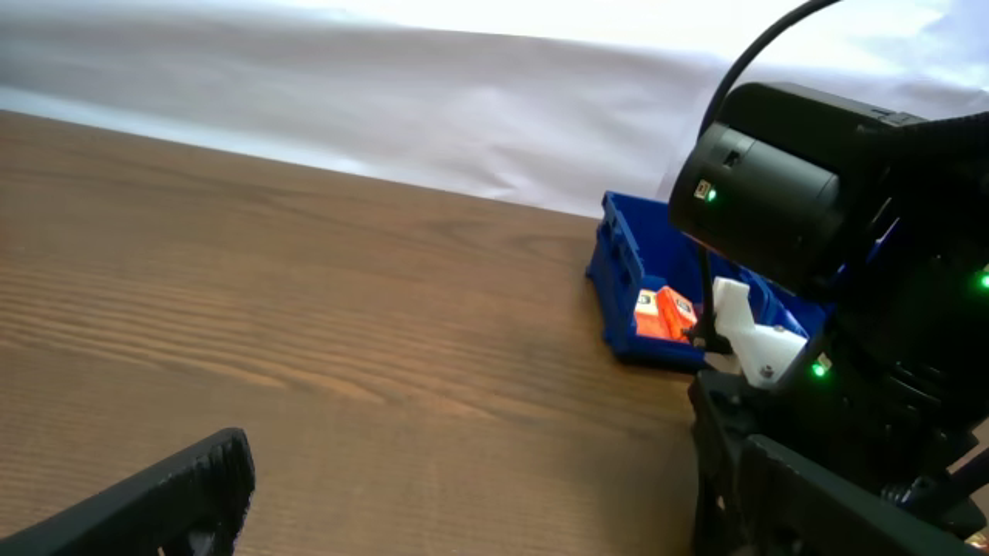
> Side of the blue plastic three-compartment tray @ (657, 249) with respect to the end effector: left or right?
right
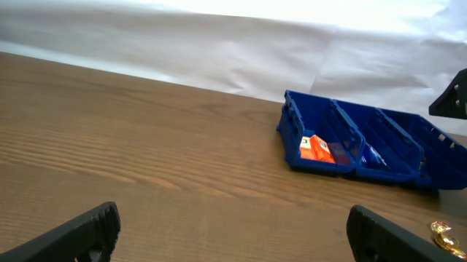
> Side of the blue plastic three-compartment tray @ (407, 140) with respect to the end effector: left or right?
right
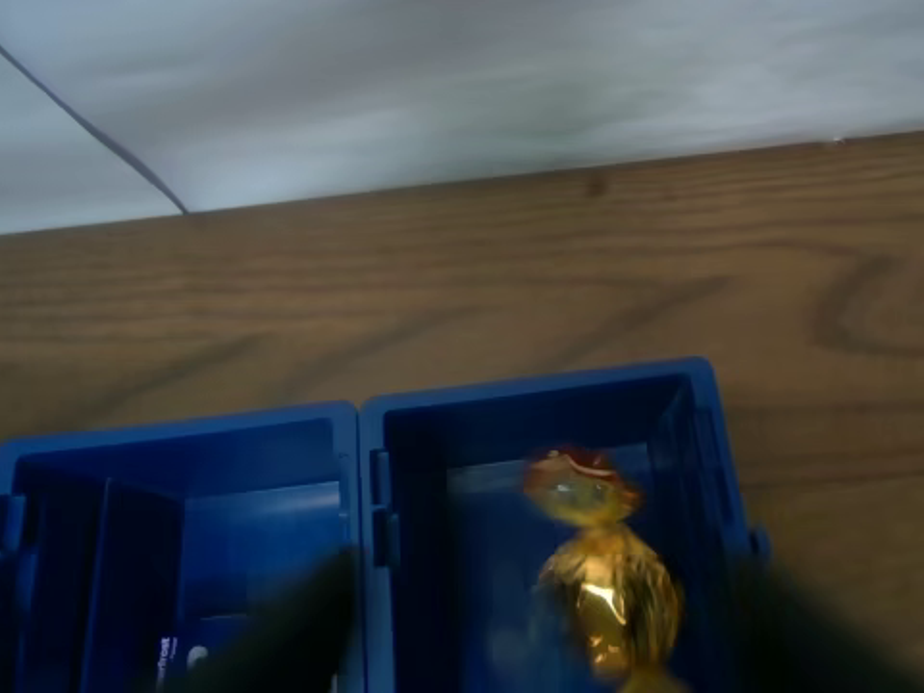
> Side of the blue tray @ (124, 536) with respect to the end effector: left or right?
left
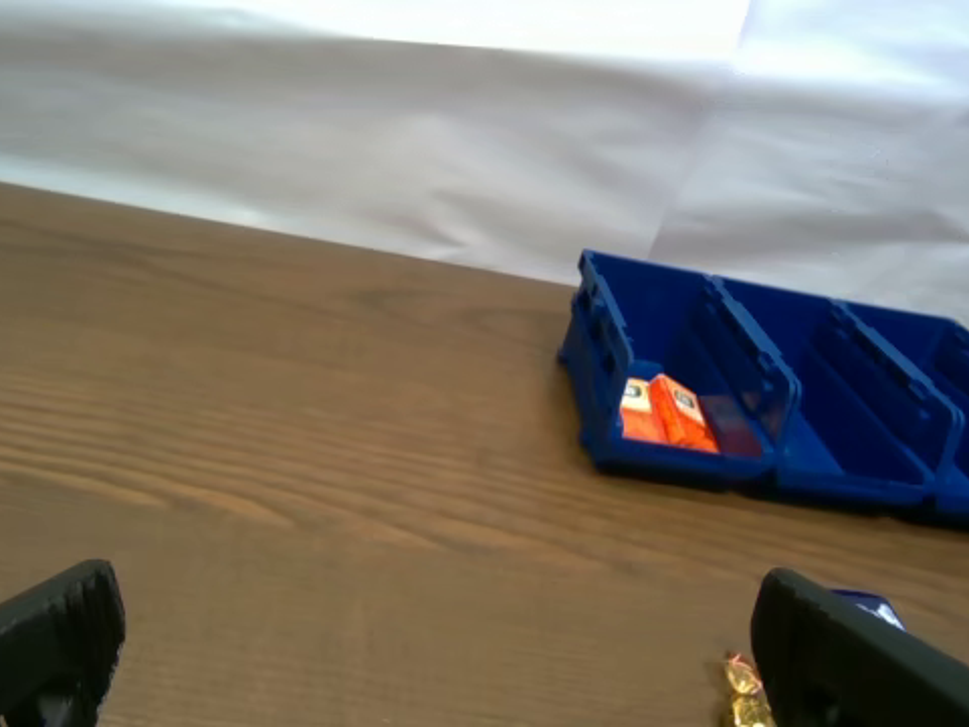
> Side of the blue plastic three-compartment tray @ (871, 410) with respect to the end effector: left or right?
right
